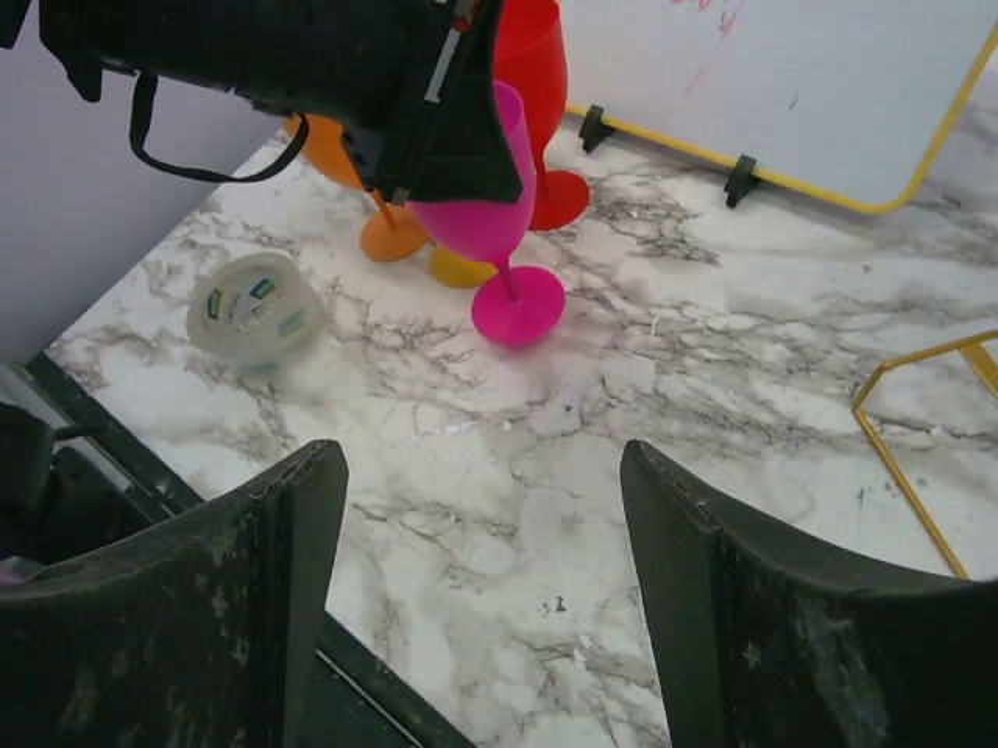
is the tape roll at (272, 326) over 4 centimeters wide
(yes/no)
Yes
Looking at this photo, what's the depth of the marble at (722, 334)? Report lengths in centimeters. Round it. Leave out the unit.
45
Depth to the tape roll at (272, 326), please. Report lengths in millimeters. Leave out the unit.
508
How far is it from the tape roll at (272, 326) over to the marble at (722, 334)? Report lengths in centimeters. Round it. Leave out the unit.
36
